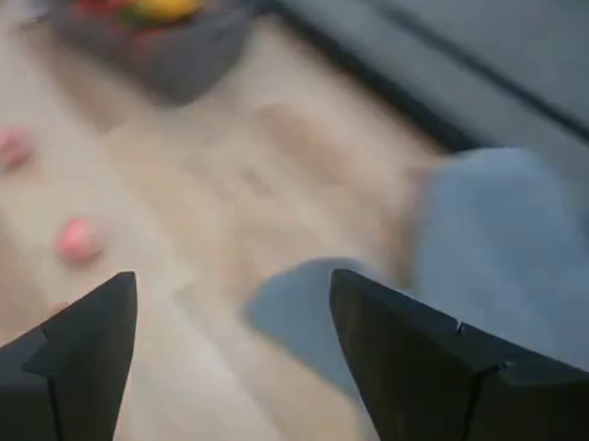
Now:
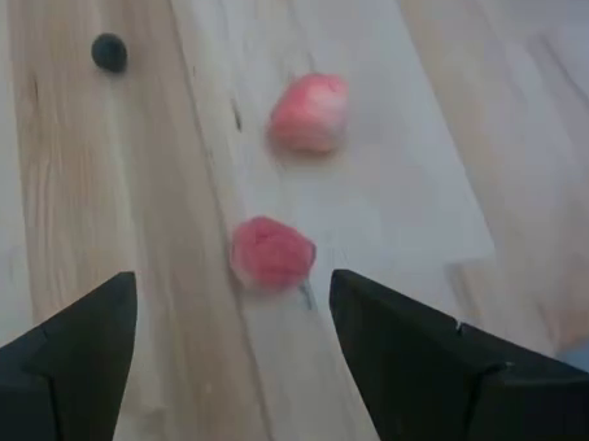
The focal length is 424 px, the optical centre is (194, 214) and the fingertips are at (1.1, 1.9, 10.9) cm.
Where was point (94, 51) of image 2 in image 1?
out of view
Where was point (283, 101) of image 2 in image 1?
[62, 237]
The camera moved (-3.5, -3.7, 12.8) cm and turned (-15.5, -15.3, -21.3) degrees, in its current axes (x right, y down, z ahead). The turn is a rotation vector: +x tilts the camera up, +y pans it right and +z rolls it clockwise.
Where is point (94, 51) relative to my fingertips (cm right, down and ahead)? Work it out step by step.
In image 1: out of view, so can't triangulate
Depth: about 17.9 cm
Right of the camera = (x - centre x) * depth / focal length = (94 - 194) * 17.9 / 424 = -4.2 cm
Down from the camera = (y - centre y) * depth / focal length = (51 - 214) * 17.9 / 424 = -6.9 cm
From the fingertips = (right, down, depth) - fingertips = (-4.2, -6.9, 17.9) - (1.1, 1.9, 10.9) = (-5.3, -8.8, 7.0) cm
If I closed now, would that point be between the fingertips? no
